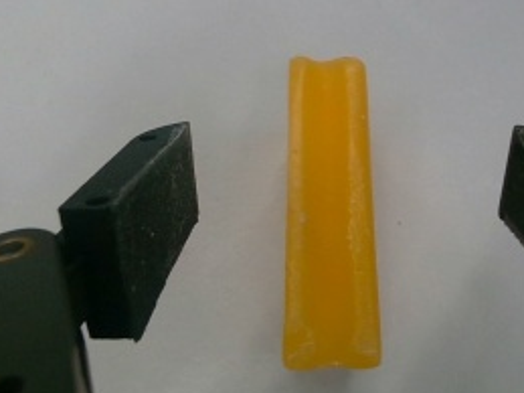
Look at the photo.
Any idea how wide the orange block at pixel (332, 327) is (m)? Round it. Roughly 0.03 metres
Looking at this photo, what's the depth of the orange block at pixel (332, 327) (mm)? Roughly 134 millimetres
